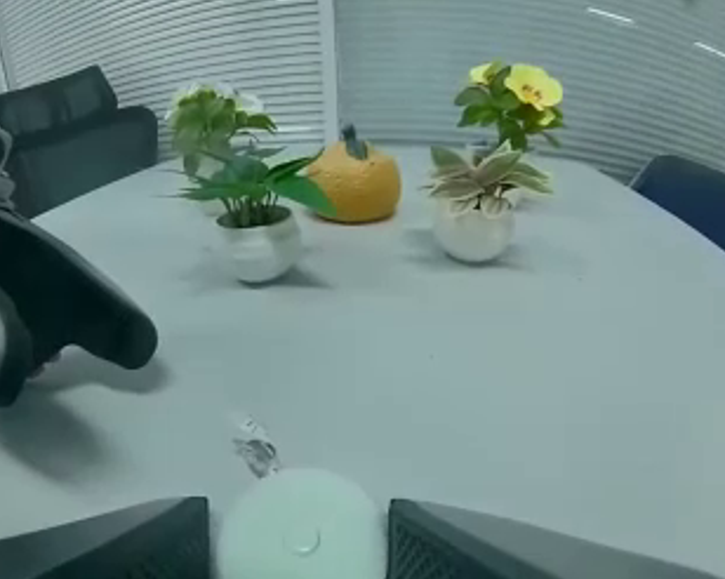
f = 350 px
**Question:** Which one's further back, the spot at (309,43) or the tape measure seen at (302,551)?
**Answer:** The spot at (309,43), I'd say.

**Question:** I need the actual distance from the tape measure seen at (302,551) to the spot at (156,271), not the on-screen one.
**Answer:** Best guess: 9.8 inches.

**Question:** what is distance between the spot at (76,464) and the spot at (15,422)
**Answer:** Around 2.2 inches.

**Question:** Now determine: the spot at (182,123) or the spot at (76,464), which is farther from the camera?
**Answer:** That would be the spot at (182,123).

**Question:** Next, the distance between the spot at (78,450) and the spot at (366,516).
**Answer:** They're about 4.9 inches apart.

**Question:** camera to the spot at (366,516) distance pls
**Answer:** Depth: 3.7 inches.

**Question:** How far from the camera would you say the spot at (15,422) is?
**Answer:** Its depth is about 4.6 inches.

